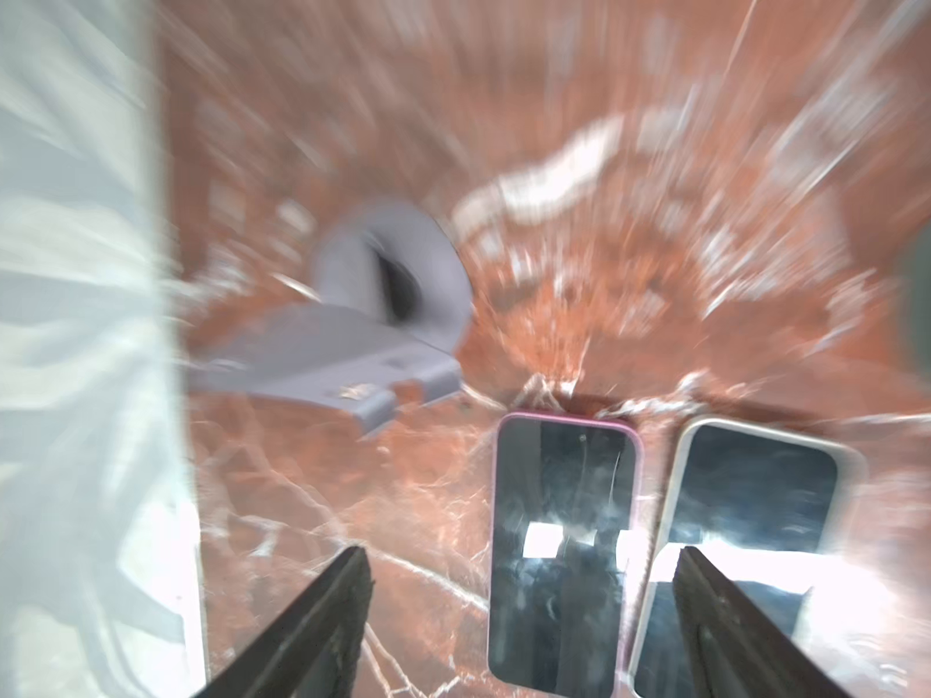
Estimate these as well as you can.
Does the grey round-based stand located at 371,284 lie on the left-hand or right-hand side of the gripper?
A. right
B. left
B.
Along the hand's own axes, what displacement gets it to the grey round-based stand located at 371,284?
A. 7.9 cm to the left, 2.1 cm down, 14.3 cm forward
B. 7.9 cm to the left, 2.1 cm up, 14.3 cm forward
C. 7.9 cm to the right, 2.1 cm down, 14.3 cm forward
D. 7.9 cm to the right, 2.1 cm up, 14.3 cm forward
B.
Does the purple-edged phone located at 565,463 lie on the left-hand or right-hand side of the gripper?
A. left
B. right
B.
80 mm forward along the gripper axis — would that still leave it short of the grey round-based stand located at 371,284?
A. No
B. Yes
B.
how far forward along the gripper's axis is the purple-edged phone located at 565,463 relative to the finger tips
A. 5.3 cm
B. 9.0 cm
B.
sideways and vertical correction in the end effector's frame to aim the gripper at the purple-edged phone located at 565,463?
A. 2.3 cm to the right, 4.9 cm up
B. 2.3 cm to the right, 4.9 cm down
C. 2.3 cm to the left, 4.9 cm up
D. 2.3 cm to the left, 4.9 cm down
B.
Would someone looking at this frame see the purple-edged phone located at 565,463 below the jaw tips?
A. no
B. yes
A.
